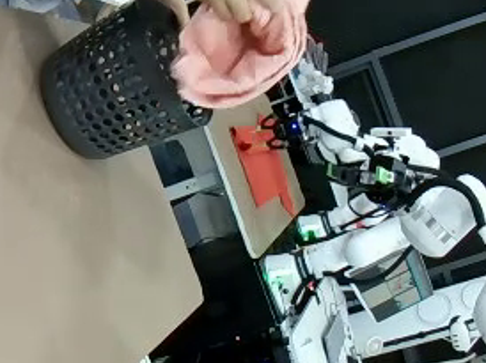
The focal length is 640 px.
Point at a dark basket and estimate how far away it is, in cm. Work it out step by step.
Location: (109, 89)
Endpoints: (95, 25), (142, 146)
Span in the image = sqrt((142 - 95)**2 + (146 - 25)**2) = 130 px
Real span ~ 19.5 cm
Depth = focal length * real span / span in the image = 640 * 19.5 / 130 = 96.0 cm
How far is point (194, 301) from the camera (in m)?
1.232
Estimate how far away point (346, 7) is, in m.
4.068
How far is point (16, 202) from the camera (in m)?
0.814
